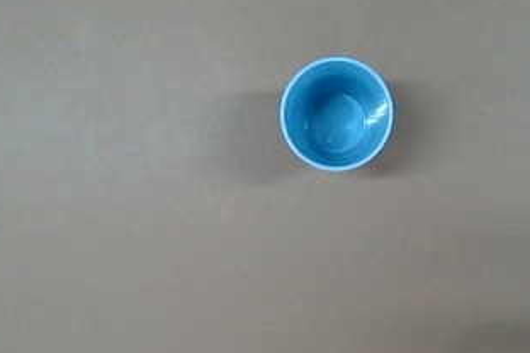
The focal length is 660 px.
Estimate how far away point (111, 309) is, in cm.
61.4
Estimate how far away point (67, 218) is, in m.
0.604
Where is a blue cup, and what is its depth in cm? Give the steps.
Pixel: (338, 102)
Opposite edges: (281, 114), (393, 114)
Span in the image = 393 − 281 = 112 px
True span ≈ 8.6 cm
Depth = focal length × true span ÷ span in the image = 660 × 8.6 ÷ 112 = 50.7 cm
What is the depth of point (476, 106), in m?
0.580
